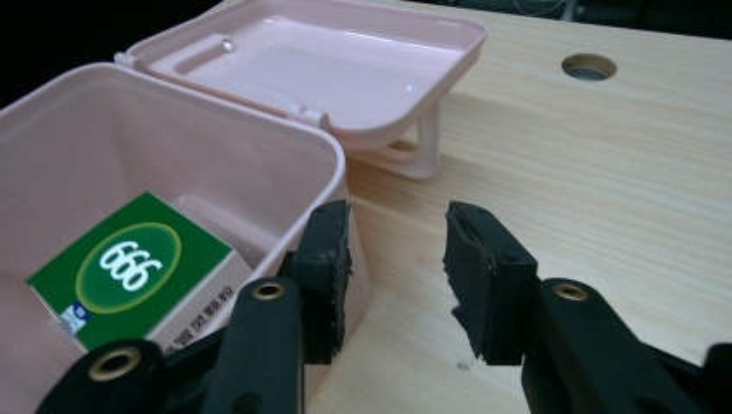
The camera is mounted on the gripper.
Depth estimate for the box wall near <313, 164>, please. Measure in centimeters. 18.4cm
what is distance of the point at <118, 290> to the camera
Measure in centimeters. 18.5cm
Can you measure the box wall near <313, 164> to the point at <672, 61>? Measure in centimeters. 38.8cm
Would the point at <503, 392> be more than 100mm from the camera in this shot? yep
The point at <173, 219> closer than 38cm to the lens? yep
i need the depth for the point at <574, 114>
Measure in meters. 0.334m
